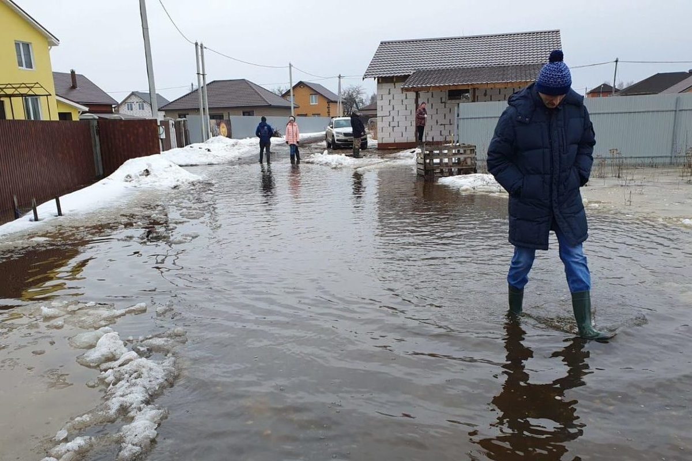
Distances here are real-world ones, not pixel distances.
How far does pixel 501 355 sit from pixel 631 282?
2274 millimetres

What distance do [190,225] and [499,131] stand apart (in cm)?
630

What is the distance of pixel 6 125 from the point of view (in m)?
10.9

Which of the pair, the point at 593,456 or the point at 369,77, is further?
the point at 369,77

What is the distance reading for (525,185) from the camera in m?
3.94

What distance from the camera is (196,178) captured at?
608 inches

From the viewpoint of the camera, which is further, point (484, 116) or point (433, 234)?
point (484, 116)

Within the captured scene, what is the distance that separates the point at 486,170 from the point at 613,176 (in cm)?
328

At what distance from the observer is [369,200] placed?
36.1 ft

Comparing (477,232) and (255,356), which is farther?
(477,232)

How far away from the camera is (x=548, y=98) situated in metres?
3.76

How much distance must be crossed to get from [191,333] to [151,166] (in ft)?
37.6

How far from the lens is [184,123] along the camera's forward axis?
108 feet

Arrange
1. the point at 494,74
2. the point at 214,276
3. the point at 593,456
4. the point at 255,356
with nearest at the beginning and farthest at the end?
the point at 593,456 < the point at 255,356 < the point at 214,276 < the point at 494,74

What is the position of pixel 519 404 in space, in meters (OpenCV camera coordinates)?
(1.07, 1.08, 3.17)

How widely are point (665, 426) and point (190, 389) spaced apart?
9.46 feet

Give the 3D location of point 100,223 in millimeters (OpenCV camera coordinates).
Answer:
(-4399, -129, 9203)

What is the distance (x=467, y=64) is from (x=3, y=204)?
20574mm

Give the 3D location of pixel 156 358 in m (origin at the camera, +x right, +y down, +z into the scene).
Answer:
(-1.43, 0.97, 3.88)

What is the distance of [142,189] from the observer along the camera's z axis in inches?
518

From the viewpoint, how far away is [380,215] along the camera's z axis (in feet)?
30.3

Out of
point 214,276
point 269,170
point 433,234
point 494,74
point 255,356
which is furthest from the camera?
point 494,74

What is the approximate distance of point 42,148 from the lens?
12352 millimetres
